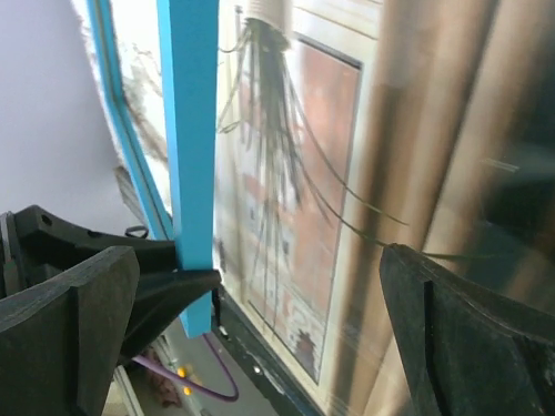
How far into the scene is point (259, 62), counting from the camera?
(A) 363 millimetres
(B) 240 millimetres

B

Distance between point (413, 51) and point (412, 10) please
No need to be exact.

14 millimetres

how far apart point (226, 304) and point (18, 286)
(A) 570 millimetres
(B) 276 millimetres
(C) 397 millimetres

B

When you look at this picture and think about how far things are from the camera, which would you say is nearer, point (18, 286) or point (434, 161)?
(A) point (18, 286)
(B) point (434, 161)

B

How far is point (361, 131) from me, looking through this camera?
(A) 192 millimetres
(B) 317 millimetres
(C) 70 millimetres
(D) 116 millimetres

A

